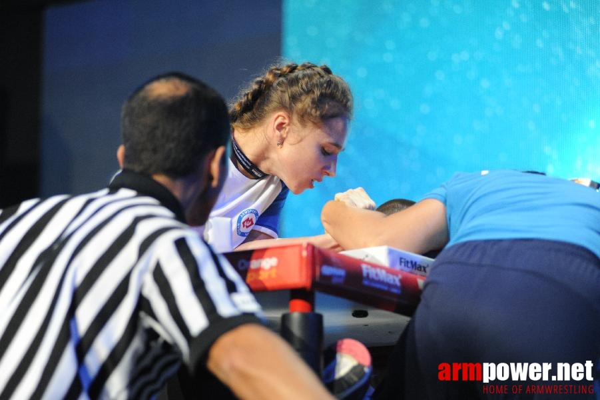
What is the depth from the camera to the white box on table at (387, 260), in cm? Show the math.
Opposite edges: (343, 251), (428, 272)
Actual size across the line of sight ≈ 14.8 cm
Size in pixels = sqrt((428 - 343)^2 + (272 - 251)^2) = 88 px
Focal length ≈ 2310 px
Distance from the camera = focal length * actual size / size in pixels = 2310 * 14.8 / 88 = 388.5 cm
